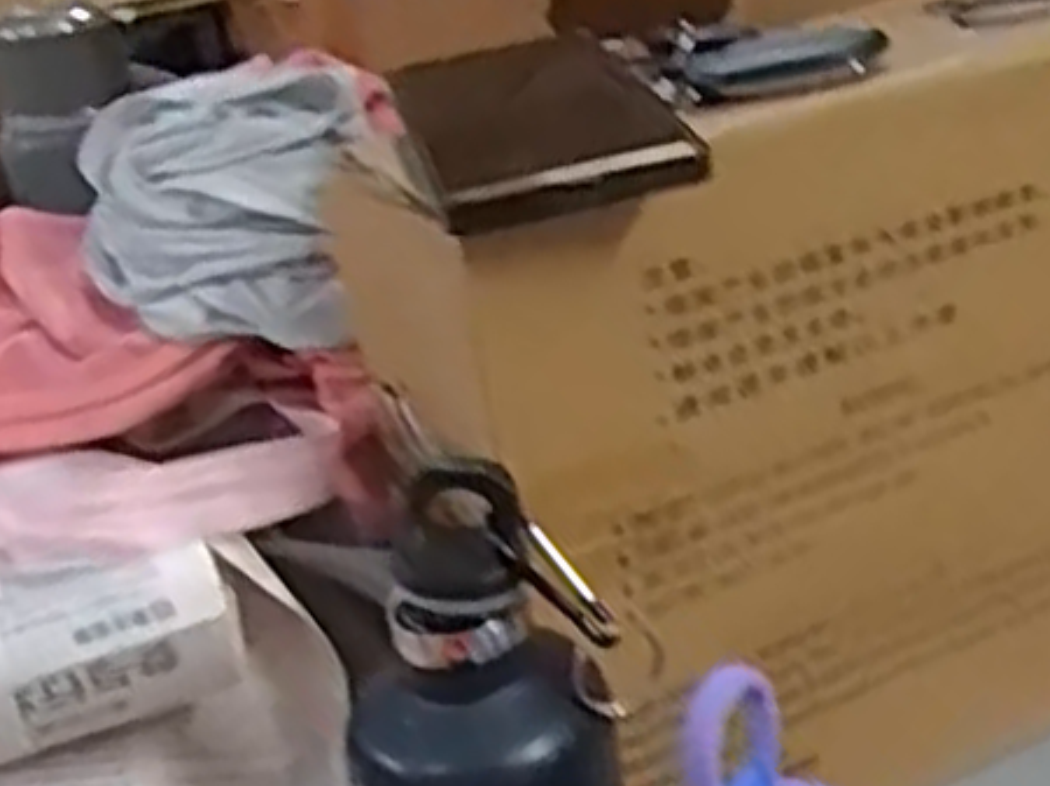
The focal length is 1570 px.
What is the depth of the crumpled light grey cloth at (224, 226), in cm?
59.7
